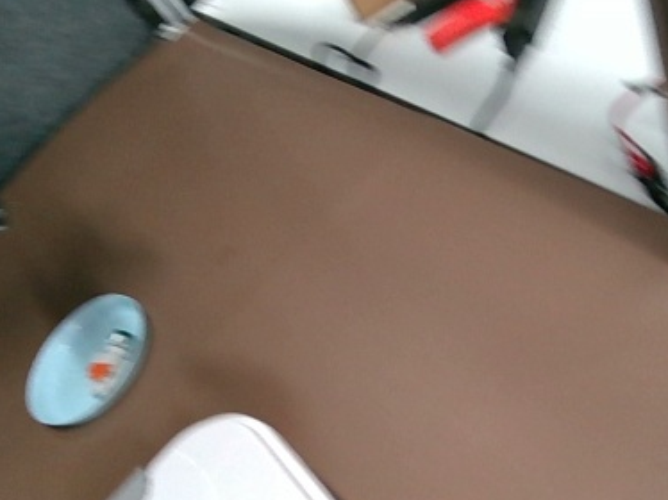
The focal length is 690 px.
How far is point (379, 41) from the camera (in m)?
0.966
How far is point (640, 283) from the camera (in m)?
0.579
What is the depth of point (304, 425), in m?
0.664
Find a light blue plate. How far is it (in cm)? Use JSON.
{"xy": [61, 395], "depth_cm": 85.2}
